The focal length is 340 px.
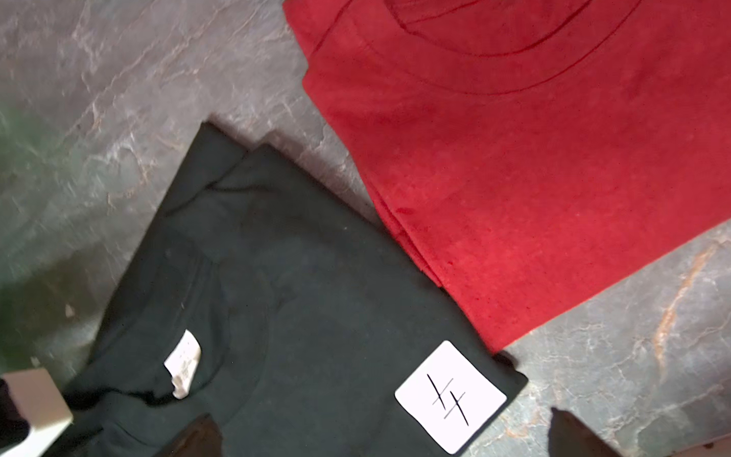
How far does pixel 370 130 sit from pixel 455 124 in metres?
0.05

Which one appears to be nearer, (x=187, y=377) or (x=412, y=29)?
(x=412, y=29)

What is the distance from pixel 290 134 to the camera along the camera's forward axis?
0.23 m

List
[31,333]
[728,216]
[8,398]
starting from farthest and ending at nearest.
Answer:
[31,333] > [728,216] > [8,398]

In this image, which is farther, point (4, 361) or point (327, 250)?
point (4, 361)

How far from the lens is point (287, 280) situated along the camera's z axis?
22.3cm

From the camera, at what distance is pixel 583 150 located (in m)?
0.20

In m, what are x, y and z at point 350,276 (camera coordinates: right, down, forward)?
(-0.009, 0.028, 0.215)

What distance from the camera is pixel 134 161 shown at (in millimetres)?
246

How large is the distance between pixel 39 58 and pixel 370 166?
24.3 cm

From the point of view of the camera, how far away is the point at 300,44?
216 millimetres

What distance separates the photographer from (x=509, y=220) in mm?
203

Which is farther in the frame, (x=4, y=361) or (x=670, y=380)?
(x=4, y=361)

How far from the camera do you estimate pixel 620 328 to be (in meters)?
0.21

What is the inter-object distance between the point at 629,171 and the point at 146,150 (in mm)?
310

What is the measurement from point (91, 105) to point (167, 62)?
6.3 centimetres

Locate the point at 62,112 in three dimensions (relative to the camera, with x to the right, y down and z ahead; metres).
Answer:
(-0.211, -0.075, 0.250)

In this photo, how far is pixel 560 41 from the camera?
200 millimetres

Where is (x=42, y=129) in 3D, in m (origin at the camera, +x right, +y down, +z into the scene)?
(-0.228, -0.065, 0.253)

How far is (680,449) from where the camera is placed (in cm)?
21.0

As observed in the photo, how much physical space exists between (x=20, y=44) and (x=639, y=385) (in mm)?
467

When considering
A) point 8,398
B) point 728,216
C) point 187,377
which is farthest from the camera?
point 187,377

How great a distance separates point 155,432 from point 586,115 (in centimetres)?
34.2
